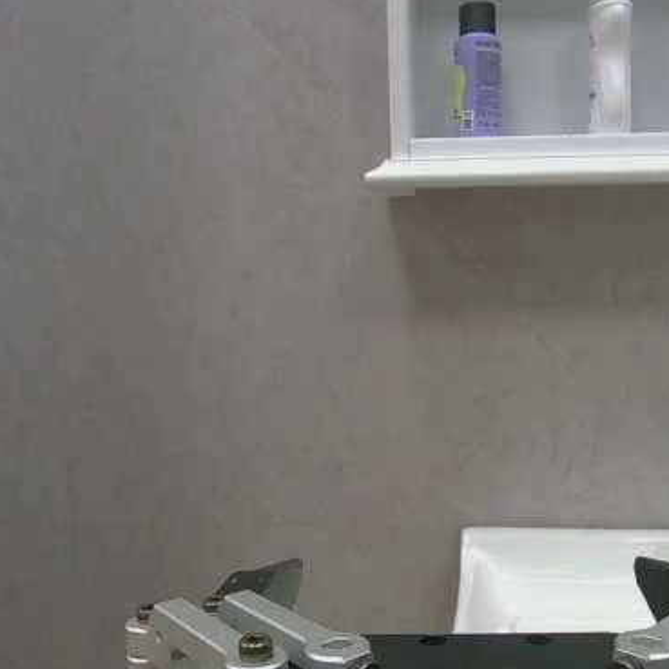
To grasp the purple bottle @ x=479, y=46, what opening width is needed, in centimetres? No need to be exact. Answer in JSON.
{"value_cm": 4}
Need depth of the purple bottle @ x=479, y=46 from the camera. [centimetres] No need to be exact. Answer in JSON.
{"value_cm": 64}
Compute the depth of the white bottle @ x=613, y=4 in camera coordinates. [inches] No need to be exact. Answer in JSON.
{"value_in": 25}
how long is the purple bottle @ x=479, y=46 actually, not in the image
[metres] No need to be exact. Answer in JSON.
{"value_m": 0.12}
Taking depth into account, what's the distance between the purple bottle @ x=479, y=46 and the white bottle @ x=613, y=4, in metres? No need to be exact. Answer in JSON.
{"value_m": 0.12}
